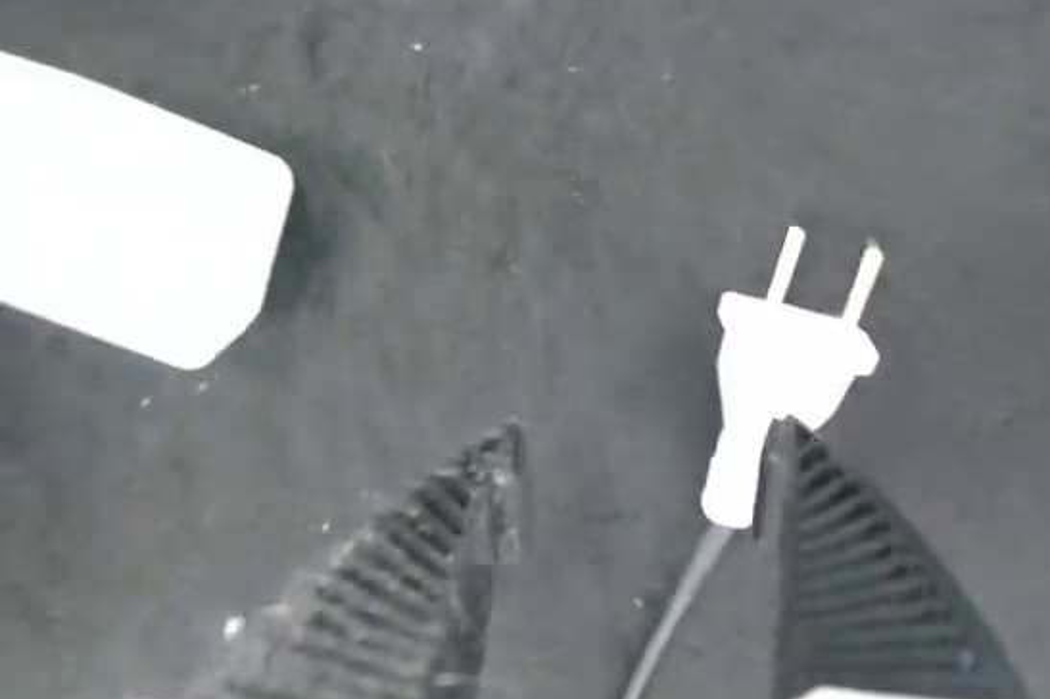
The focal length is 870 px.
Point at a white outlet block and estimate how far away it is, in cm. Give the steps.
Position in the image: (127, 235)
Opposite edges: (75, 330), (157, 108)
Apparent span = √((157 - 75)² + (330 - 108)²) = 237 px
Physical span ≈ 3.4 cm
Depth = focal length × physical span / apparent span = 870 × 3.4 / 237 = 12.5 cm
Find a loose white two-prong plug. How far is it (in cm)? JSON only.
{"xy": [789, 360], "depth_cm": 14.3}
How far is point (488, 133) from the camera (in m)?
0.132
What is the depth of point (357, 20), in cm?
12.5
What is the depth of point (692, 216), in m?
0.137
